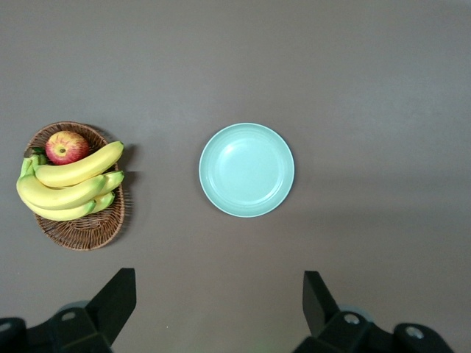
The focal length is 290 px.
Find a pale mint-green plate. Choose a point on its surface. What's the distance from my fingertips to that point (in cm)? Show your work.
Where the fingertips would meet: at (219, 287), depth: about 16.4 cm
Pale mint-green plate: at (246, 161), depth: about 61.4 cm
Forward = object depth - fingertip depth = 61.4 - 16.4 = 45.0 cm
Right of the fingertips: about 2.8 cm
Down from the fingertips: about -10.1 cm
Total distance = sqrt(forward^2 + right^2 + down^2) = sqrt(45.0^2 + 2.8^2 + (-10.1)^2) = 46.2 cm
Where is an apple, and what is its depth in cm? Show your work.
Location: (66, 147)
Edge pixels: (46, 153), (85, 140)
Size in the image = sqrt((85 - 46)^2 + (153 - 140)^2) = 41 px
Physical size: about 7.7 cm
Distance = focal length * physical size / size in the image = 290 * 7.7 / 41 = 54.5 cm
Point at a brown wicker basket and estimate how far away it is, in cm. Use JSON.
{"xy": [90, 232], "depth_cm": 63.9}
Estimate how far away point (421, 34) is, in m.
0.574
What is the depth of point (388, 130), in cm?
60.1
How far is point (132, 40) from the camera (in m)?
0.591
